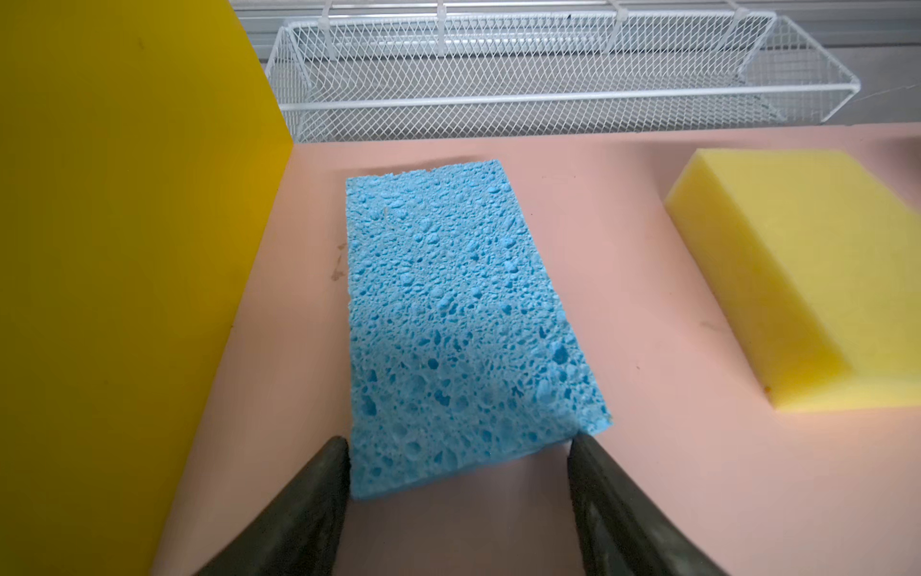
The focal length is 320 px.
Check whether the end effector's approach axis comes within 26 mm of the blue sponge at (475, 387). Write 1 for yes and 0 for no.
1
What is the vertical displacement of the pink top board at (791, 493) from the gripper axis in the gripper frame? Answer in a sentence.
Move 10 mm down.
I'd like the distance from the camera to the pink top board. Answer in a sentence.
It's roughly 96 mm from the lens.
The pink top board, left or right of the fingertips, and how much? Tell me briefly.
Maybe 99 mm to the right.
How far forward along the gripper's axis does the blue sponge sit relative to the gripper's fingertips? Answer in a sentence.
It's 11 mm.
